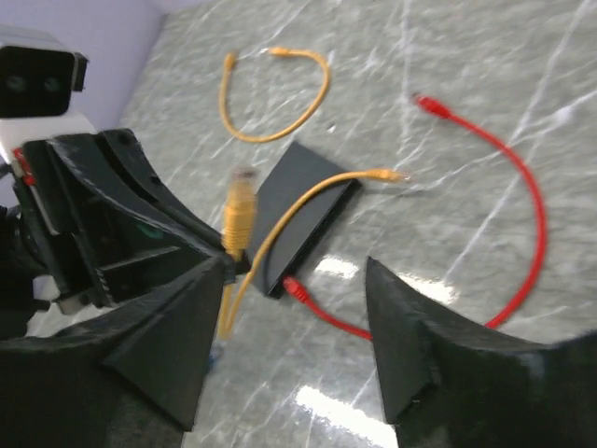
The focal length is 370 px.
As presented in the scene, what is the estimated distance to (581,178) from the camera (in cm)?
29.7

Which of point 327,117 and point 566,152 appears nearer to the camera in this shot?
point 566,152

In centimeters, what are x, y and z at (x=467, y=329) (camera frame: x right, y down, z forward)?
(3.4, 2.3, 7.7)

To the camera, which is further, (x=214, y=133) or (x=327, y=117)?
(x=214, y=133)

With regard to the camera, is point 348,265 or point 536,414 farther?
point 348,265

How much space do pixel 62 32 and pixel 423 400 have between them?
86.0 cm

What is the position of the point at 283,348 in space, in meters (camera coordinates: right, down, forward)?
(-0.023, 0.131, 0.381)

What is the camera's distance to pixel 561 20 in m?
0.35

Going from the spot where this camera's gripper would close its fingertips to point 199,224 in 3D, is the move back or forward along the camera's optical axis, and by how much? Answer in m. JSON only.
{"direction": "forward", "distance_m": 0.054}

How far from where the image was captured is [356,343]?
0.34 meters

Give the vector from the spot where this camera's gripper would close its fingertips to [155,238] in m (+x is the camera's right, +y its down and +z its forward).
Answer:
(-0.077, -0.009, 0.052)

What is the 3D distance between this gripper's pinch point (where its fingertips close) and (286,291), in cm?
25.9

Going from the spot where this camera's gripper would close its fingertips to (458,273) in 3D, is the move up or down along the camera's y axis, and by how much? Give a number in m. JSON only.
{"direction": "down", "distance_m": 0.027}

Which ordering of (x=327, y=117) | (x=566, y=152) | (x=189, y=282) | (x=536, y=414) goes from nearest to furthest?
(x=536, y=414) < (x=189, y=282) < (x=566, y=152) < (x=327, y=117)

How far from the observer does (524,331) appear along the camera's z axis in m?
0.28

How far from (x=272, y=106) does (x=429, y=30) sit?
0.22 metres

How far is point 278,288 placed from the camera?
0.39 metres

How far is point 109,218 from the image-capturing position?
20.9 cm

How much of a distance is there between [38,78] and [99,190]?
0.07 metres

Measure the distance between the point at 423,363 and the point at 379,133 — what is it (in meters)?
0.37

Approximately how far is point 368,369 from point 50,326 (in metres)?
0.56

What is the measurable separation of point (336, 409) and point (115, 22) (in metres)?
0.83

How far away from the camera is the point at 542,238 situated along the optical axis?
11.57 inches

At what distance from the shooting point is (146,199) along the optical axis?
8.32 inches

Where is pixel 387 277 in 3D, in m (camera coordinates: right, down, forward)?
(0.026, 0.018, 0.118)

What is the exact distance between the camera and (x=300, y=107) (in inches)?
19.16

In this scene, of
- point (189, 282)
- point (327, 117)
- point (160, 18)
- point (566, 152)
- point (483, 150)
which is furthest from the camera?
point (160, 18)
